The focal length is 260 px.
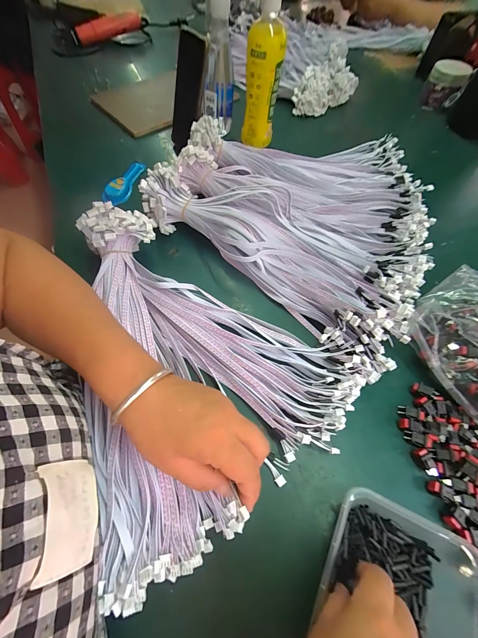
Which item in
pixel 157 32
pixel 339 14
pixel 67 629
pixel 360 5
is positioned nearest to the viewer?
pixel 67 629

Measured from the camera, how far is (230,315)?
0.34 metres

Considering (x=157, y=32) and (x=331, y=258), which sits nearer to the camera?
(x=331, y=258)

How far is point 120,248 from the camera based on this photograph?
1.162 ft

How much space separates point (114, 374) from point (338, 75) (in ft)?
2.58

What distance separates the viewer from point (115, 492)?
22.6 centimetres

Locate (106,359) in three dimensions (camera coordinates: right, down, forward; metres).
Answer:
(-0.104, 0.032, 0.200)

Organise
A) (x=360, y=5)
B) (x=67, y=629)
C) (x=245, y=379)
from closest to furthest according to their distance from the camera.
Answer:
(x=67, y=629), (x=245, y=379), (x=360, y=5)

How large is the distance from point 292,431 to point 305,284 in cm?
18.9

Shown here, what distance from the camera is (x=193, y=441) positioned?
177mm

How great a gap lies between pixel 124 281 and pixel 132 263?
3.3 centimetres

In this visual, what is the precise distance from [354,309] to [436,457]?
177 millimetres

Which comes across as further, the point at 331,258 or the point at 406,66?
the point at 406,66

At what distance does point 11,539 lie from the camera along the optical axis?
123 millimetres

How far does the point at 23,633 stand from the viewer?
0.380 feet

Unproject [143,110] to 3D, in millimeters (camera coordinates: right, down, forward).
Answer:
(-241, -520, 661)

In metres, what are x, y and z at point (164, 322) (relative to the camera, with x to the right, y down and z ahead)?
(-0.095, 0.006, 0.329)

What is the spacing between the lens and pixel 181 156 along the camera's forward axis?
420 mm

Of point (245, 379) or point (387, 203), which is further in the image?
point (387, 203)

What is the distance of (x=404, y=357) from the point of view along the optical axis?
340 millimetres

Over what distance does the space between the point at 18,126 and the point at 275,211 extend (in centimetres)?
212.5

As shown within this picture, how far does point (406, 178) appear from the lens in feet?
1.56

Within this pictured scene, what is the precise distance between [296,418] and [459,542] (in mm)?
158
